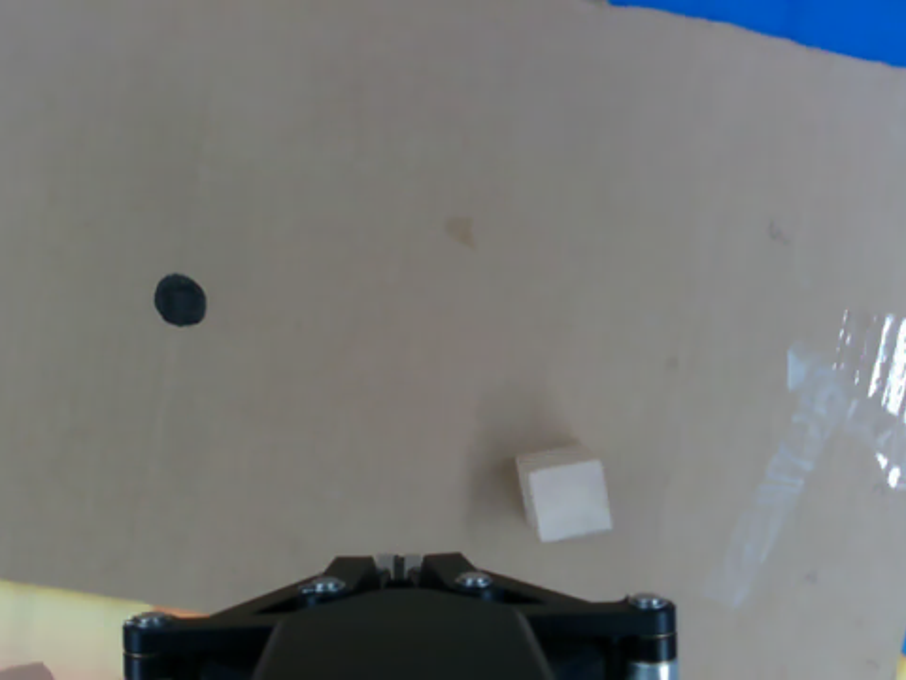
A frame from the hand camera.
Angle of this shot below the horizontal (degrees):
82°
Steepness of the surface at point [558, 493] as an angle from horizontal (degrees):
7°
